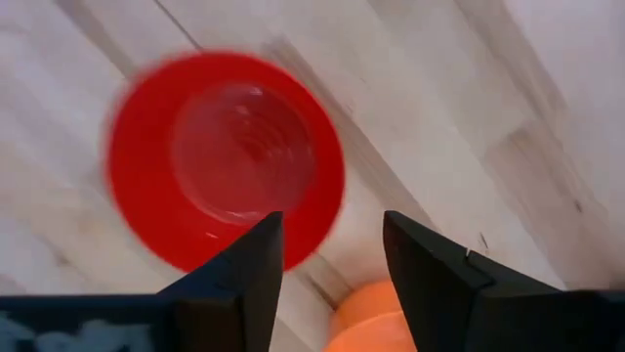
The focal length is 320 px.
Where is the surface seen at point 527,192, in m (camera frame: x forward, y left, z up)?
(0.197, -0.136, -0.011)

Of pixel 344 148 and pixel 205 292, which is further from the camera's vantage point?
pixel 344 148

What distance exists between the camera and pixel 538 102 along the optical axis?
18.2 centimetres

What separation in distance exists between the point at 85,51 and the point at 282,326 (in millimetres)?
222

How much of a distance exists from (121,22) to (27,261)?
18.7 centimetres

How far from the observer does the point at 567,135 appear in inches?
7.32

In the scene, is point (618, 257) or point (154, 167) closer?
point (154, 167)

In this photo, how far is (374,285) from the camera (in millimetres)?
217

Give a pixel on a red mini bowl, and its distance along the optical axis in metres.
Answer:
[225,155], 0.197 metres

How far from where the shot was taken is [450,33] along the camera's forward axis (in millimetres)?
174

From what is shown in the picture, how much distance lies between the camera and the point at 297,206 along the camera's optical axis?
0.662ft

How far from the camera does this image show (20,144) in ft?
0.670

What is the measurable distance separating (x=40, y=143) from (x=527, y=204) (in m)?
0.314

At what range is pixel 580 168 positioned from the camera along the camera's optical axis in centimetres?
19.1

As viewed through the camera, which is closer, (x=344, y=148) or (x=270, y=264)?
(x=270, y=264)

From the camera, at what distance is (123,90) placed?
19.1cm

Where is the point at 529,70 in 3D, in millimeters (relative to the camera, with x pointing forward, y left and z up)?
(177, -123, 58)

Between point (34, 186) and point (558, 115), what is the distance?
1.097 ft

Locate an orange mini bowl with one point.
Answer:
(363,318)
